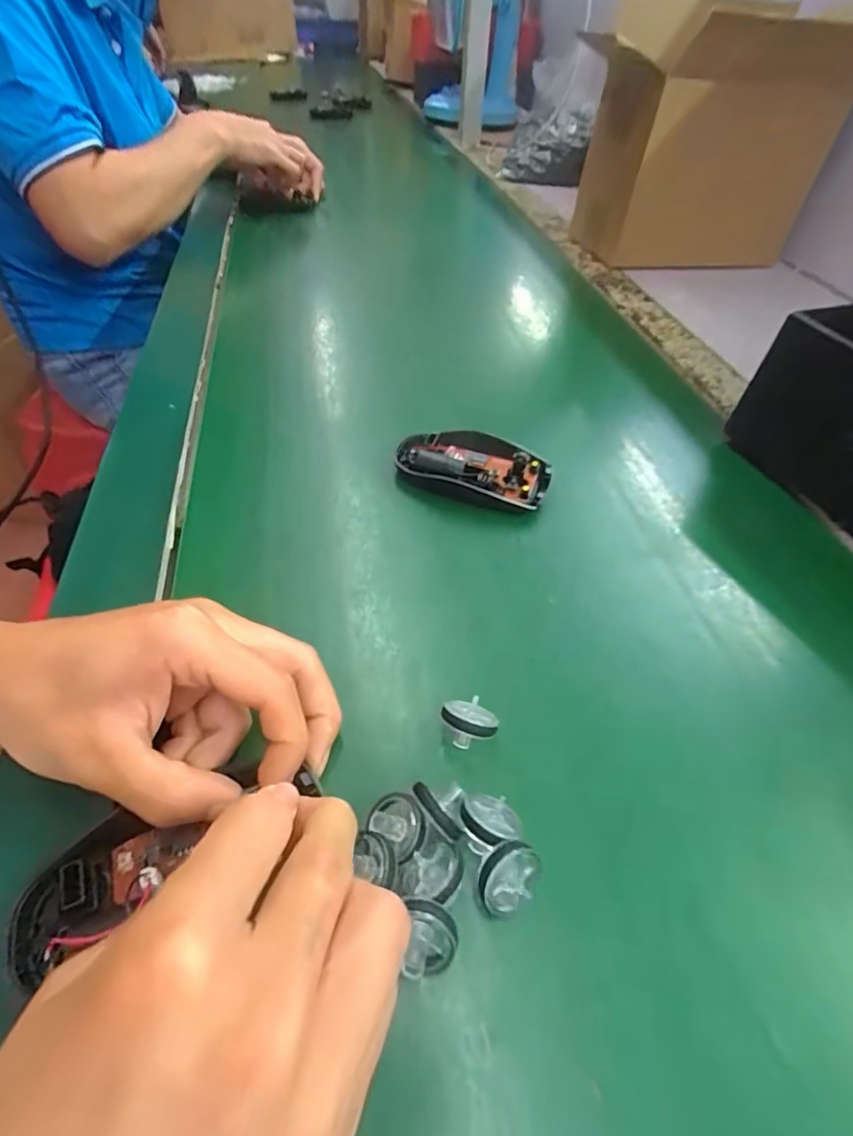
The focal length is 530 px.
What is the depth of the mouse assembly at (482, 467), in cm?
35.1
